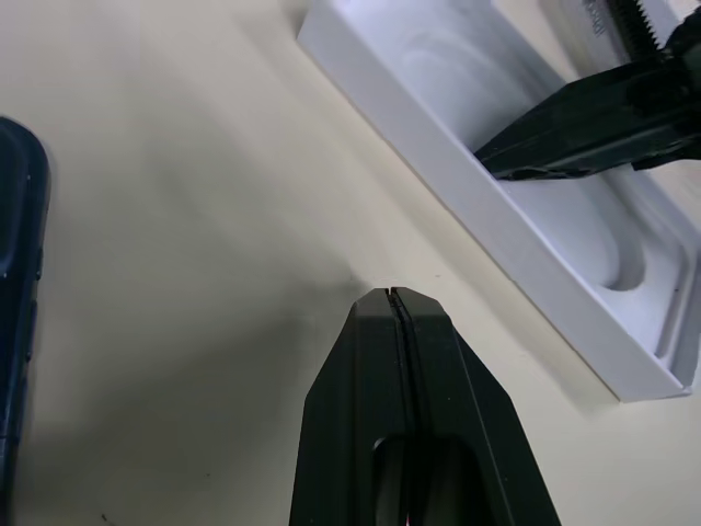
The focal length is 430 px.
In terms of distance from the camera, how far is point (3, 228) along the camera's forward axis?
8.8cm

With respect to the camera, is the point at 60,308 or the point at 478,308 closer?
the point at 60,308

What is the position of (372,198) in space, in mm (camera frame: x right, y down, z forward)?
(7, -20, 135)

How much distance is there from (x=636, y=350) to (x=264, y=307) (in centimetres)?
12.0

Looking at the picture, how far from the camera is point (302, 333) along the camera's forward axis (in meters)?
0.108

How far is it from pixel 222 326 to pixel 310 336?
0.071ft

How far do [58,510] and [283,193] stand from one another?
8.5 cm

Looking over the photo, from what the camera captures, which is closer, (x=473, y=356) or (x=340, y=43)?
(x=473, y=356)

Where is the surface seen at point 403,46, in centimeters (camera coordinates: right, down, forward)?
(2.0, -8.2, 16.2)

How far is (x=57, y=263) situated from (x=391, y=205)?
0.297 feet

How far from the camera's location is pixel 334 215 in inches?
4.99

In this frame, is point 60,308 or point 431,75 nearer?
point 60,308

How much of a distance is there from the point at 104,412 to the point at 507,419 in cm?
7.5

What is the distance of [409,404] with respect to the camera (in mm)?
61

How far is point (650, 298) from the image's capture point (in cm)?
17.3

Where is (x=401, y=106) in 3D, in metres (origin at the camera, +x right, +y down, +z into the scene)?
(0.016, -0.050, 0.138)

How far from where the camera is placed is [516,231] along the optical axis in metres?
0.139

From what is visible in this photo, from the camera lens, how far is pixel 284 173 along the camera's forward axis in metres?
0.125

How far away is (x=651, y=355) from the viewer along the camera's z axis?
5.46 inches

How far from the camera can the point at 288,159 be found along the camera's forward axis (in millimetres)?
127

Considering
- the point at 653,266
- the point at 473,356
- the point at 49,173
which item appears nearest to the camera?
the point at 473,356

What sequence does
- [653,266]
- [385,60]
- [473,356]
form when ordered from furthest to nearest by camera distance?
[653,266], [385,60], [473,356]

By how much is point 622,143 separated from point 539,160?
0.101 ft
